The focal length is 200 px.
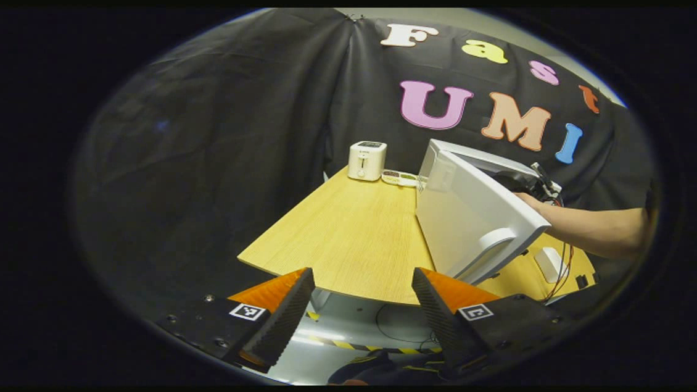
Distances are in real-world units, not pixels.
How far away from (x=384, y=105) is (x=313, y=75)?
341 millimetres

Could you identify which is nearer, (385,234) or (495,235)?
(495,235)

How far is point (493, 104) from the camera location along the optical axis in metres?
0.59

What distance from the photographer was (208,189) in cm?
45.7

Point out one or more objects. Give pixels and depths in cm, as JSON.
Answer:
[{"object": "bench", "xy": [351, 234], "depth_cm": 44.0}, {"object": "door", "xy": [471, 222], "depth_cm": 25.2}]

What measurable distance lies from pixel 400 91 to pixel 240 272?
42.74 inches

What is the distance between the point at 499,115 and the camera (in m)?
0.61

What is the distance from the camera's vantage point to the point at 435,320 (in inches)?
3.17

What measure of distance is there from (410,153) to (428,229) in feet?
1.76

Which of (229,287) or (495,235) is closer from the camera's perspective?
(495,235)

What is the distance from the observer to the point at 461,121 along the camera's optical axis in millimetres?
692

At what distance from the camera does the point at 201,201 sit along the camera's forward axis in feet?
1.45

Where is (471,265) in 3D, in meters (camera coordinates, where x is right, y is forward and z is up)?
(0.153, 0.198, -0.100)

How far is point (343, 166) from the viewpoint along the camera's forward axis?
0.99 m

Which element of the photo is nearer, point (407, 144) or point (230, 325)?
point (230, 325)

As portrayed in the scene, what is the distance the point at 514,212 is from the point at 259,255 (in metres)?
0.41

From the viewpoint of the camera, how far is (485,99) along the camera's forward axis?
59.7 centimetres

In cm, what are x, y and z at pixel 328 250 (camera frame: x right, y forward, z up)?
(-4.1, 37.9, -12.3)
